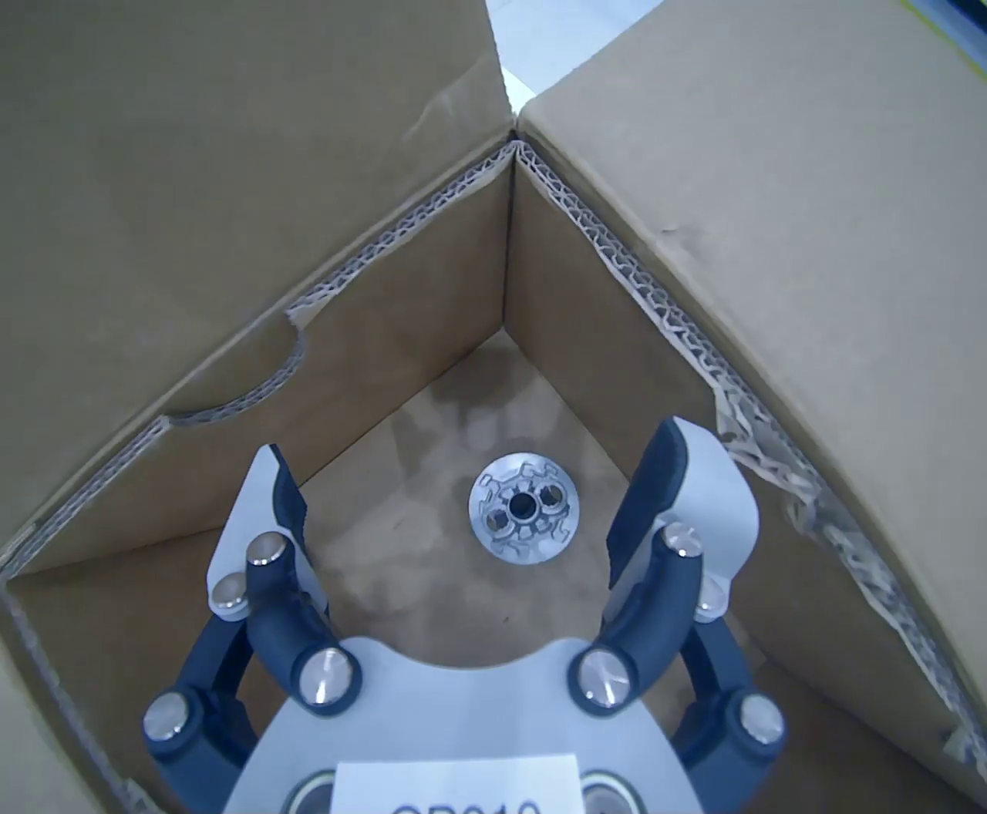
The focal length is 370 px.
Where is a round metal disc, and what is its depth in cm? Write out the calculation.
Location: (522, 501)
Edges: (523, 452), (523, 564)
Apparent span = 564 - 452 = 112 px
Real span ~ 5.7 cm
Depth = focal length * real span / apparent span = 370 * 5.7 / 112 = 18.8 cm
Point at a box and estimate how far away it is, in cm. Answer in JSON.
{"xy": [293, 227], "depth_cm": 9.9}
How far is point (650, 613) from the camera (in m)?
0.066
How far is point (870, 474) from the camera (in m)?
0.091
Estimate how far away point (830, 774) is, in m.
0.157
